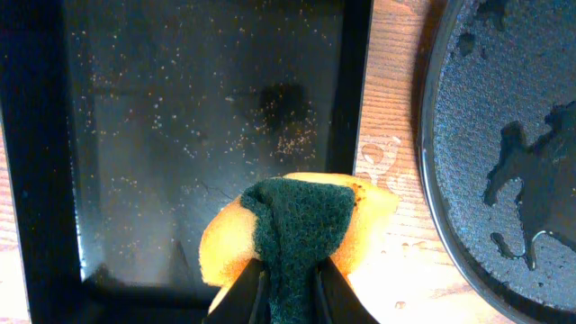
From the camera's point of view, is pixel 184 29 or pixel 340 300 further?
pixel 184 29

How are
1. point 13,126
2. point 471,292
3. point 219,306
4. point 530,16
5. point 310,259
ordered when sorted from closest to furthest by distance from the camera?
point 219,306 < point 310,259 < point 13,126 < point 530,16 < point 471,292

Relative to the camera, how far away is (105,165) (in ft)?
0.64

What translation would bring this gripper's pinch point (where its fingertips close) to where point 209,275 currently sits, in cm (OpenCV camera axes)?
(-2.7, 0.6, 0.7)

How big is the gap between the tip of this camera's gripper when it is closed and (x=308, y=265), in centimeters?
1.3

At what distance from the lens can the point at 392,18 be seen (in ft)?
0.61

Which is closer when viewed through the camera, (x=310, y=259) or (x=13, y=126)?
(x=310, y=259)

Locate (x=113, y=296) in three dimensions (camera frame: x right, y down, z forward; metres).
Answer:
(-0.131, 0.099, 0.214)

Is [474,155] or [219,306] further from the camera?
[474,155]

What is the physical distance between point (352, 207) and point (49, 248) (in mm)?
194

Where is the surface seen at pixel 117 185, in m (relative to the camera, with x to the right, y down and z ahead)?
(-0.118, 0.016, 0.198)

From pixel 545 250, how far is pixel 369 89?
18.6 centimetres

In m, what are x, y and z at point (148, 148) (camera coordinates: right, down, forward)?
(-0.095, -0.009, 0.194)

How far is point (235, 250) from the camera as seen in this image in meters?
0.09

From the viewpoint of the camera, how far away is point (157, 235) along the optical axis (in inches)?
8.14

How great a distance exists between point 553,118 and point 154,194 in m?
0.28

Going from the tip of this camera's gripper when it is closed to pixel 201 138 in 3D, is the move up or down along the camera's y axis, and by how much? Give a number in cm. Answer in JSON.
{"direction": "up", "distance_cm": 5.0}

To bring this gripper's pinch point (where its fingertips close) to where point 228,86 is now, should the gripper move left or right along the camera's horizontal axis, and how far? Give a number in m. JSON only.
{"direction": "left", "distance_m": 0.039}

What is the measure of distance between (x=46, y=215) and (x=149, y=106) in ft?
0.29

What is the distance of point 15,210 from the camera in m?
0.16

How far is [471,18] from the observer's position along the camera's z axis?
18.4 cm

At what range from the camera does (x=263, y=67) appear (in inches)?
7.34

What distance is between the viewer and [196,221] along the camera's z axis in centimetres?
20.6

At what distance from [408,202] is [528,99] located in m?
0.11

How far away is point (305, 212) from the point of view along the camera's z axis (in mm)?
89

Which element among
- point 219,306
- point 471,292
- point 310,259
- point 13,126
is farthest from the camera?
point 471,292

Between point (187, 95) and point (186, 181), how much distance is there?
0.06 m
